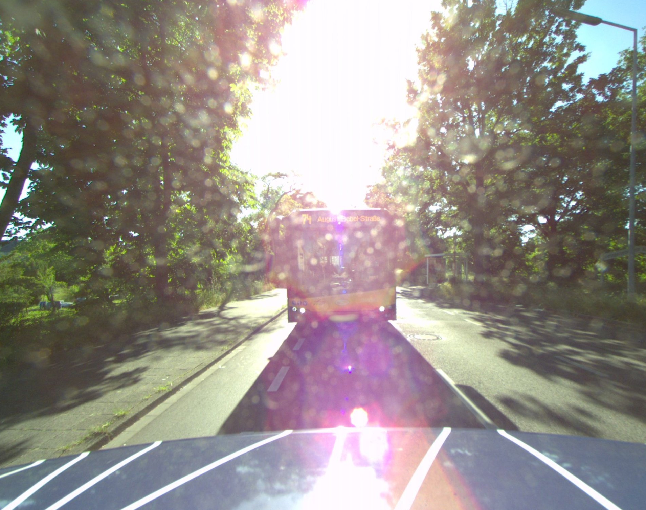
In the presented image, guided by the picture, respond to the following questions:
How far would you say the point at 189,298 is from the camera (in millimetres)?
12980

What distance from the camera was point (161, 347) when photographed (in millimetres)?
6556

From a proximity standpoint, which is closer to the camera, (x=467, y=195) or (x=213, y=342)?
(x=213, y=342)

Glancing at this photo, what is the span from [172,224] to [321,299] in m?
9.34

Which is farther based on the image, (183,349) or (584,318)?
(584,318)

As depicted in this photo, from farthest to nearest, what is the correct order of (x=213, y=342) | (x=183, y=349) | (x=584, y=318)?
1. (x=584, y=318)
2. (x=213, y=342)
3. (x=183, y=349)

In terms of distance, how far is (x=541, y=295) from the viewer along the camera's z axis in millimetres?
11415

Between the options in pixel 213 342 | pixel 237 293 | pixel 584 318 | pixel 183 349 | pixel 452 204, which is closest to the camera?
pixel 183 349

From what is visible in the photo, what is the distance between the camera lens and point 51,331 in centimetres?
639

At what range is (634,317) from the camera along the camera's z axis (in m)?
7.24

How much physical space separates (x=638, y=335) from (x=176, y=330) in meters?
11.1

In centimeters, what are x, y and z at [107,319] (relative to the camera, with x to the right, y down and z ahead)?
(-500, 153, 749)

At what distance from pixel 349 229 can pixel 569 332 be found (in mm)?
6219

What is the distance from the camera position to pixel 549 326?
8070 mm

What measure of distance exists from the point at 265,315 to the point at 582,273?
23492mm

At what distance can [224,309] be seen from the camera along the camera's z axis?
1212 cm

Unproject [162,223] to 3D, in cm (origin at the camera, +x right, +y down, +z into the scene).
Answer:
(-565, -107, 1149)

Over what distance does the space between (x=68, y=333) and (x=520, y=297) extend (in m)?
14.2

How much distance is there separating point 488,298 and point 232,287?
12.2m

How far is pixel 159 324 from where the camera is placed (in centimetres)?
858

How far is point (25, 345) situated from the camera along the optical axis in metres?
5.53

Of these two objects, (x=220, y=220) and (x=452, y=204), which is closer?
(x=220, y=220)

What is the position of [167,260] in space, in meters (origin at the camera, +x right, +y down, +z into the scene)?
(-6.70, 0.27, 13.95)
